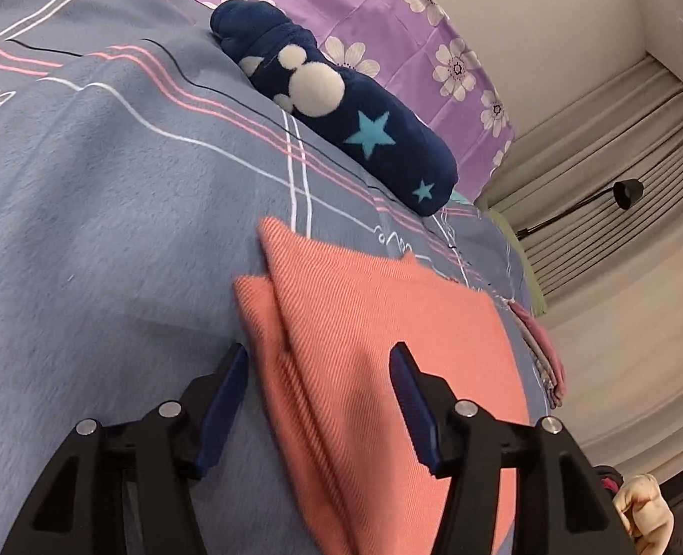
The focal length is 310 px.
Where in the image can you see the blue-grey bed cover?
(75, 247)

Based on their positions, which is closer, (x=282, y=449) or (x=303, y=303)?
(x=282, y=449)

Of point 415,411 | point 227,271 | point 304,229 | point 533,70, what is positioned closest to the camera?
point 415,411

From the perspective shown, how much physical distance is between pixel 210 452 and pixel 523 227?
1681 millimetres

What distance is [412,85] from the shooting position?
85.8 centimetres

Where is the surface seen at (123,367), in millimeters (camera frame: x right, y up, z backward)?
(-68, -29, -76)

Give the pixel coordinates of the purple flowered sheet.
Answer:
(374, 2)

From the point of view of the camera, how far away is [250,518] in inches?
3.10

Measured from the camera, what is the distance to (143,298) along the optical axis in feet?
0.301

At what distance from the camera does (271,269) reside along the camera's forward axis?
13.7cm

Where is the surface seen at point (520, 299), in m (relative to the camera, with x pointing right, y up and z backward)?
(0.643, -0.080, -0.966)

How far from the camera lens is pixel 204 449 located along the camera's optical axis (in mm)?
63

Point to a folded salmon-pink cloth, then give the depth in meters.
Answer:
[389,326], 0.178 meters

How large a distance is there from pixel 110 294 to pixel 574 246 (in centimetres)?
160.9

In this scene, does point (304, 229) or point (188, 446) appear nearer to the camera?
point (188, 446)

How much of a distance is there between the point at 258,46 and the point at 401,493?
0.390m

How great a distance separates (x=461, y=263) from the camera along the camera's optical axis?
1.444 ft

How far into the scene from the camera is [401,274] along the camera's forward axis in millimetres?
228

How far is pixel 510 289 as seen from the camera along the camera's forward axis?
2.973ft

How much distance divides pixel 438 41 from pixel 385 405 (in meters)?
1.130
